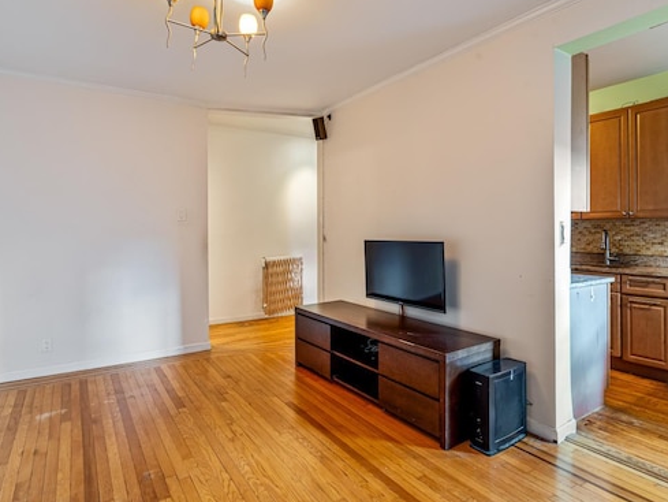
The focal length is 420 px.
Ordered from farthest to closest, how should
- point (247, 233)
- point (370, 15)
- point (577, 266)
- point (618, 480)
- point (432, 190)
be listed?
1. point (247, 233)
2. point (577, 266)
3. point (432, 190)
4. point (370, 15)
5. point (618, 480)

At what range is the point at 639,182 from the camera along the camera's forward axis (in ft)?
12.2

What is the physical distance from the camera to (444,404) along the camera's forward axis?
2.47 meters

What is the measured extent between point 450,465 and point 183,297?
308 cm

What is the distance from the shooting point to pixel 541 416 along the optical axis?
2580mm

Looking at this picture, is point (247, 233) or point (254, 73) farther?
point (247, 233)

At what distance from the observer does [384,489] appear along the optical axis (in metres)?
2.12

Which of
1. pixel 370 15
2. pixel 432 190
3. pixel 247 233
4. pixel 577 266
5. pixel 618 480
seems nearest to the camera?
pixel 618 480

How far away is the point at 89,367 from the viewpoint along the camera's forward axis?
3921 mm

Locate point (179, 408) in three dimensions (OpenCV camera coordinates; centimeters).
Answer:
(-110, 112, 308)

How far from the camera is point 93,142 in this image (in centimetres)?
390

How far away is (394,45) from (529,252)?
1.72 m

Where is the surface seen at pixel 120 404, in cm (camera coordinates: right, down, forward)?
(-156, 112, 316)

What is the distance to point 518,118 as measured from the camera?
8.54 feet

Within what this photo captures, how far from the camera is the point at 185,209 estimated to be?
4.36 m

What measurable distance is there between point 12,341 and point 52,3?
2.73m

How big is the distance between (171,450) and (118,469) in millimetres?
283

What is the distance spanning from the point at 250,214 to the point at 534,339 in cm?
426

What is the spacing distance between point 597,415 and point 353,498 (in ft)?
6.25

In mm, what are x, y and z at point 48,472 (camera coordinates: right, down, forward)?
(-1509, 1168, 2301)

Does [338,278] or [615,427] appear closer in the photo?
[615,427]

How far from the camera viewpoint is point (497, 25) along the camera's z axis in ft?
8.64
